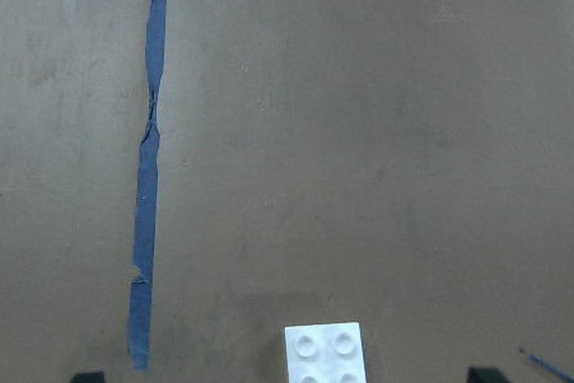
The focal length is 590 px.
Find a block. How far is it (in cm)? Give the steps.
Location: (326, 353)
Edges: (288, 367), (363, 361)
Size in the image = √((363 - 288)² + (367 - 361)²) = 75 px
Actual size ≈ 3.1 cm
Distance from the camera = focal length × actual size / size in the image = 590 × 3.1 / 75 = 24.4 cm
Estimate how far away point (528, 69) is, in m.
0.303
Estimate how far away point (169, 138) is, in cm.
29.7
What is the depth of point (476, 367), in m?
0.263
